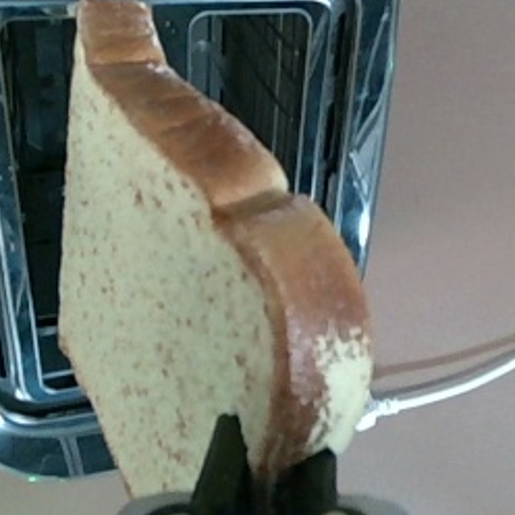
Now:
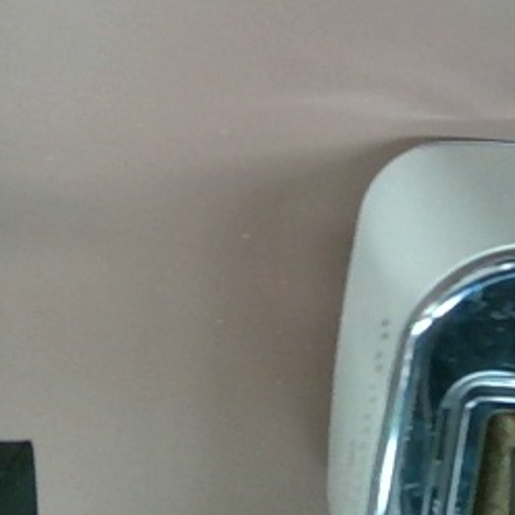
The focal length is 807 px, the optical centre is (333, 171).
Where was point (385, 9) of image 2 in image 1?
out of view
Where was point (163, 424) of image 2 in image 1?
out of view
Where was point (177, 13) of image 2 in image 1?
out of view
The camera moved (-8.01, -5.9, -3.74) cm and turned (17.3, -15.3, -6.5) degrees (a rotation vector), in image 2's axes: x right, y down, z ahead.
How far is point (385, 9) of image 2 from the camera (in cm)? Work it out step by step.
In image 1: out of view, so can't triangulate
Depth by eye ≈ 41.1 cm
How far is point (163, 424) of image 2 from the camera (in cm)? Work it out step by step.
In image 1: out of view, so can't triangulate
Depth by eye ≈ 46.6 cm
